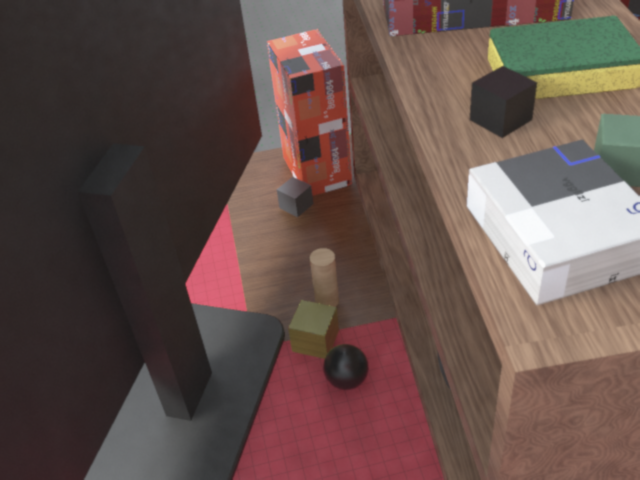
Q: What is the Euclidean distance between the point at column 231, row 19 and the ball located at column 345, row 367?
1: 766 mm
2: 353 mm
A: 2
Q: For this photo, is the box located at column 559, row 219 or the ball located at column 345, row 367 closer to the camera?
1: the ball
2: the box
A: 2
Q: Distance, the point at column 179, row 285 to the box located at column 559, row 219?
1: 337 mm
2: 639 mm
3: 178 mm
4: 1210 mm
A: 1
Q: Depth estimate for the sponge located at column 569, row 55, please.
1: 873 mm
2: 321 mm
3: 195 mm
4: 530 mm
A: 4
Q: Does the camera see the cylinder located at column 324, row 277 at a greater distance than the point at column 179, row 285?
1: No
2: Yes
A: 2
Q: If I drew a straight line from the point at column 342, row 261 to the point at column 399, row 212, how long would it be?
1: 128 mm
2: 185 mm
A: 2
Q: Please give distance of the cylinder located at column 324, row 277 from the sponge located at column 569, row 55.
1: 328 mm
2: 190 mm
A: 1
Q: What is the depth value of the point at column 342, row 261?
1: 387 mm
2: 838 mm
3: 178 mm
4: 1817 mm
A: 2
